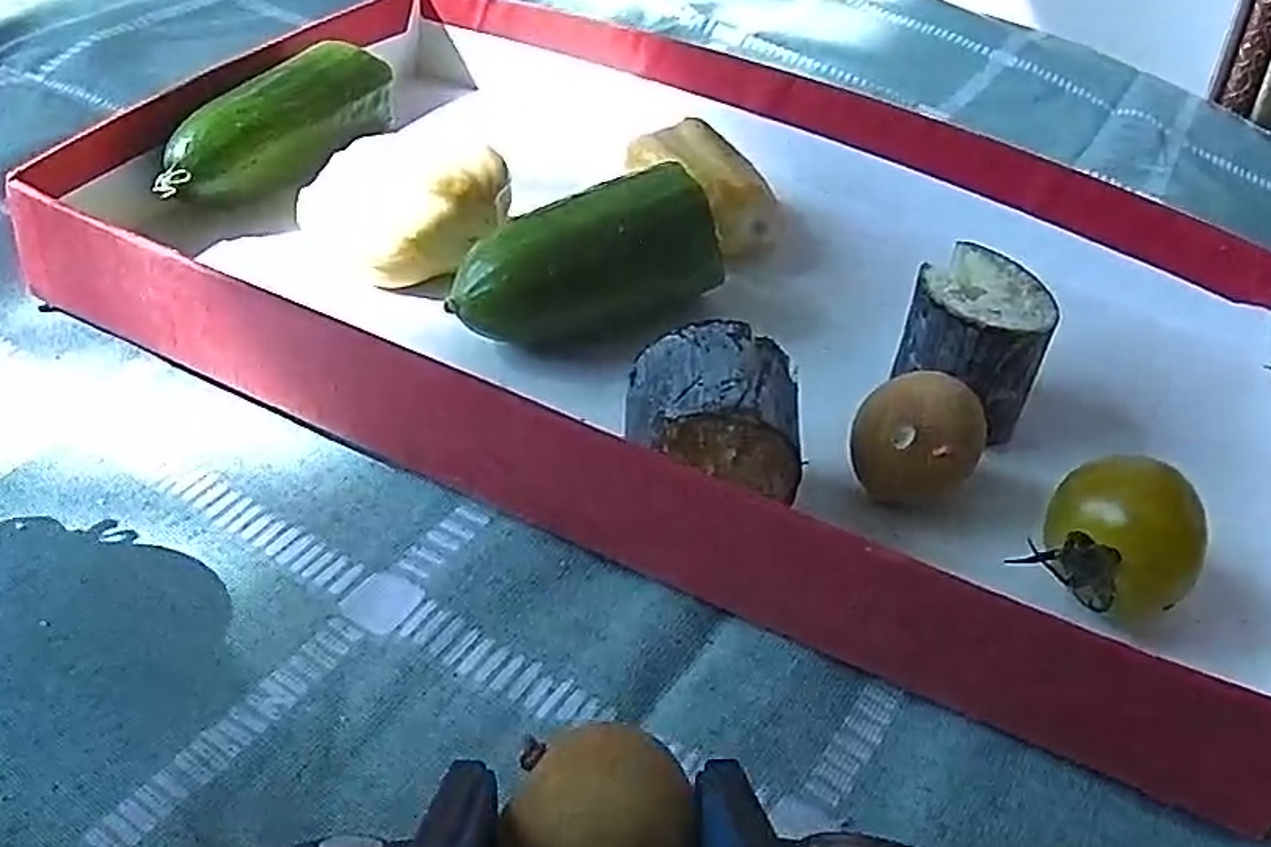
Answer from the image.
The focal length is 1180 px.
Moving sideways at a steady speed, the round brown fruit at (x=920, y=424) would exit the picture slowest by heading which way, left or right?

Left.

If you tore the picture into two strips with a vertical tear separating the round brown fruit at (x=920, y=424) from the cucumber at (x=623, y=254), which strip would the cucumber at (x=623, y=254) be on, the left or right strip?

Left.

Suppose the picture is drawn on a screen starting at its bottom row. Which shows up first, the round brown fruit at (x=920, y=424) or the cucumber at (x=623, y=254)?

The round brown fruit.

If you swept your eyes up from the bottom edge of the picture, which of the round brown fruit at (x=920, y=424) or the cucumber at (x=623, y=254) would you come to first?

The round brown fruit.

